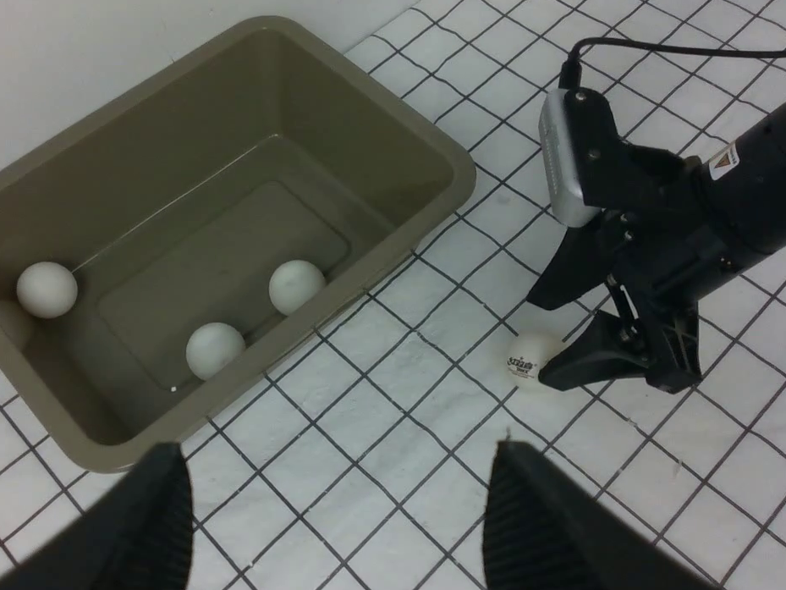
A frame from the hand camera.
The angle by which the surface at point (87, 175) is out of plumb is 4°.
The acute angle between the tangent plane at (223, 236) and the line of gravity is 89°.
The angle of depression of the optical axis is 58°.
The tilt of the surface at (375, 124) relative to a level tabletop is 79°.
